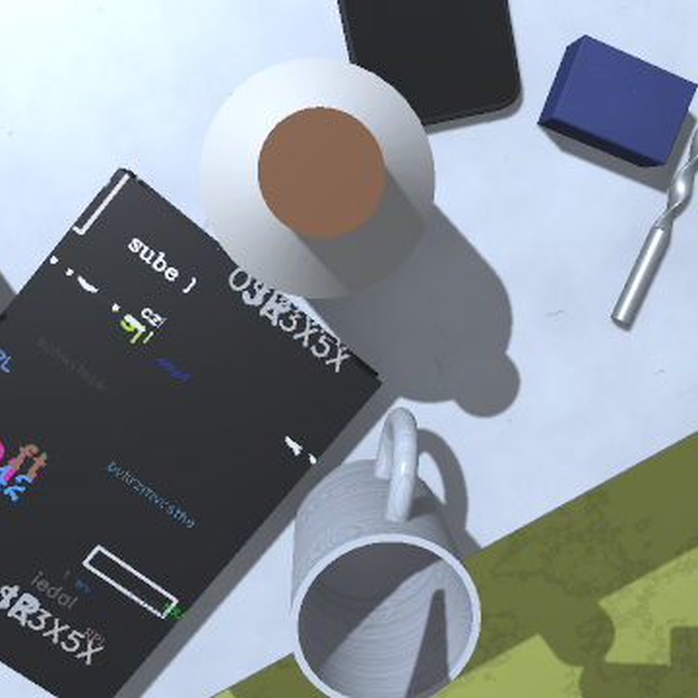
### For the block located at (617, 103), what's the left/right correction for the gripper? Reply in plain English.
The off-center distance of the block located at (617, 103) from the gripper centerline is 9.4cm to the right.

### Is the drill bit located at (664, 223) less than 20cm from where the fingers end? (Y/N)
N

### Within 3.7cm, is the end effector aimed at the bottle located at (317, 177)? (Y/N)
Y

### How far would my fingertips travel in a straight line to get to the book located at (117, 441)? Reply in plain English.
From the end effector fingertips to the book located at (117, 441) it is 23.9cm.

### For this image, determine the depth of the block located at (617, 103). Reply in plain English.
Judging by eye, the block located at (617, 103) is 30.3cm from the camera.

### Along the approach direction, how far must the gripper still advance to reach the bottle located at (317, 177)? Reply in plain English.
Only counting the approach direction, the bottle located at (317, 177) is forward of the fingertip plane by 9.5cm.

